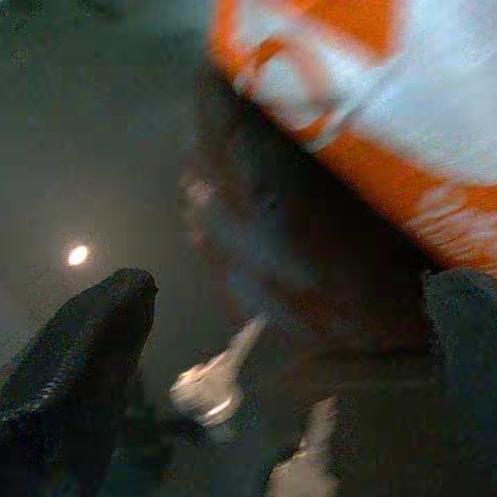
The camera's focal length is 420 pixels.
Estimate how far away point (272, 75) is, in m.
0.183
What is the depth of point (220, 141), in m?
0.237
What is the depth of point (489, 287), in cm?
8.6
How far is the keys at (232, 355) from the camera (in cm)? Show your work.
Actual size ≈ 5.4 cm
Edge pixels: (192, 416), (256, 319)
Size in pixels = sqrt((256 - 192)^2 + (416 - 319)^2) = 116 px
Depth = focal length * actual size / size in pixels = 420 * 5.4 / 116 = 19.6 cm
